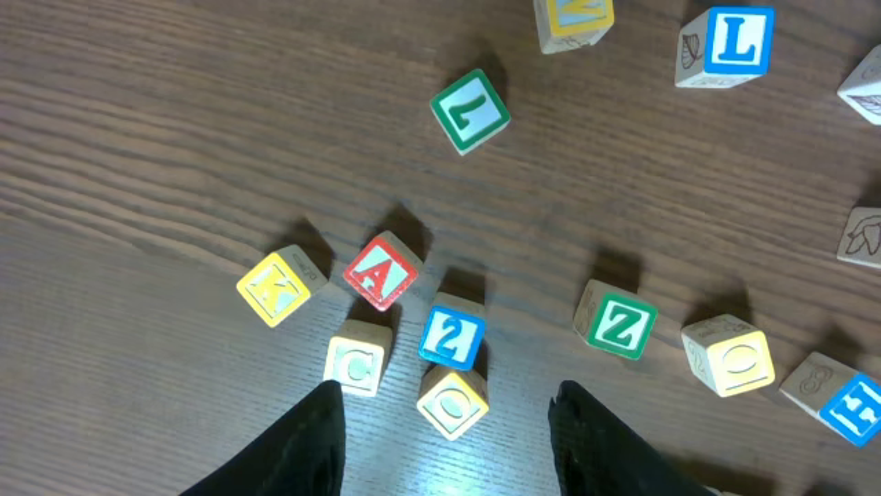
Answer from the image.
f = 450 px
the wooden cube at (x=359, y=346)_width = 3.1 cm
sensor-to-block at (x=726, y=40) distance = 20.7 cm
